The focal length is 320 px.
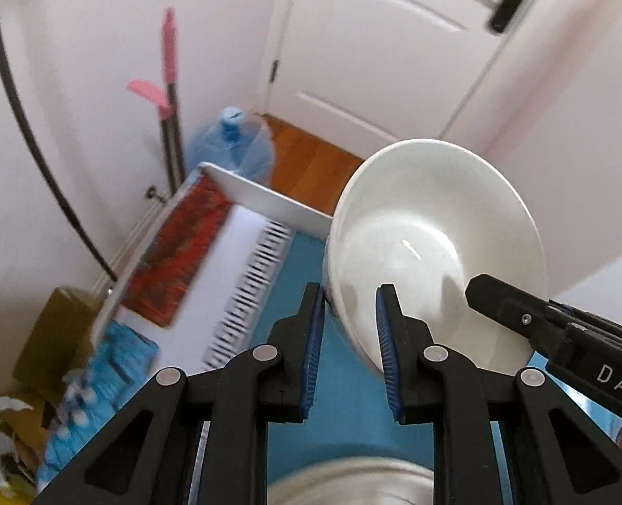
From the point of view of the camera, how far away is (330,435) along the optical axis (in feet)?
0.766

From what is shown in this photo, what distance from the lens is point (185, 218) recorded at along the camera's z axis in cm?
27.8

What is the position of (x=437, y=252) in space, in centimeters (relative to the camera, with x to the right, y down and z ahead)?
(6.6, 0.1, 15.9)

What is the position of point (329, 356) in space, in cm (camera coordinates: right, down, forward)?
(1.4, 8.9, 26.2)

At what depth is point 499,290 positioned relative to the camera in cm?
13.6

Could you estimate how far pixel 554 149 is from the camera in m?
0.658

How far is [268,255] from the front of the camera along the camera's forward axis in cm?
30.3

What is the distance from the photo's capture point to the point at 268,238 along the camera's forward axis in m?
0.311

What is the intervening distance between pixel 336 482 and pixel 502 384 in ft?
0.631

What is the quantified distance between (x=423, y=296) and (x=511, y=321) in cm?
4.7

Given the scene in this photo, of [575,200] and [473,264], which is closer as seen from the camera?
[473,264]

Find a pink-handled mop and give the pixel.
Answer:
(169,92)

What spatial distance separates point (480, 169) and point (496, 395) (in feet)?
0.371

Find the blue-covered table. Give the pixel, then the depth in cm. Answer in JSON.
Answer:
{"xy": [346, 388], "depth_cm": 24.9}

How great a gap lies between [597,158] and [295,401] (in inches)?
30.50

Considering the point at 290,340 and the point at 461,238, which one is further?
the point at 461,238

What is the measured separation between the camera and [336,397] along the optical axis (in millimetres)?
245

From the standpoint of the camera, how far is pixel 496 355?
13.6cm

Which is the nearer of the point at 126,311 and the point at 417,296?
the point at 417,296
